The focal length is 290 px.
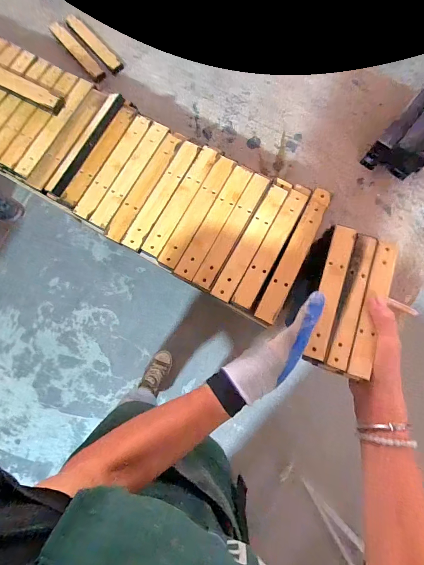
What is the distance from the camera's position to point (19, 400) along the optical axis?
1404mm

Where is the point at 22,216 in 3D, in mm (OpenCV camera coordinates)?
(-998, -345, 1525)

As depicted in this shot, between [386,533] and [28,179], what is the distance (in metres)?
0.64

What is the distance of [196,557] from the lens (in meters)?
0.21

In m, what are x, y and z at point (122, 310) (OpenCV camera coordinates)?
(-0.428, 0.133, 1.391)

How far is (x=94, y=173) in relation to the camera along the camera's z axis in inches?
16.91

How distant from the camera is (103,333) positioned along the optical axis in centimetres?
138.6

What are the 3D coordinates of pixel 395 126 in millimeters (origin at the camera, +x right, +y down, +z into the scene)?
(327, -279, 517)

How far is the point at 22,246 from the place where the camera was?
58.30 inches

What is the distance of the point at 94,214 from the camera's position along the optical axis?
41.9cm

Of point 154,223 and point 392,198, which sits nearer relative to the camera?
point 154,223

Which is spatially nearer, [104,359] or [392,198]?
[392,198]

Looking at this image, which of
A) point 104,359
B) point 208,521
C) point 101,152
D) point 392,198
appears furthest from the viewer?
point 104,359

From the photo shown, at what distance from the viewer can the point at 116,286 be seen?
54.98 inches

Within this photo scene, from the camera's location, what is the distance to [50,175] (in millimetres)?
433

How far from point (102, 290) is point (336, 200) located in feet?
3.73

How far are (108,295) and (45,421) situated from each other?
2.205ft

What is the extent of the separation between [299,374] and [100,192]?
1141mm

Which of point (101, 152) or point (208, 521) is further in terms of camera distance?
point (101, 152)

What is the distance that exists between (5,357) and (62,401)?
0.38 meters

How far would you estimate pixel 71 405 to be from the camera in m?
1.33

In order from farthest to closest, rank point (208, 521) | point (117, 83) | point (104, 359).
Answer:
point (104, 359), point (117, 83), point (208, 521)

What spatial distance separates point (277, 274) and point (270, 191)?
0.12 m
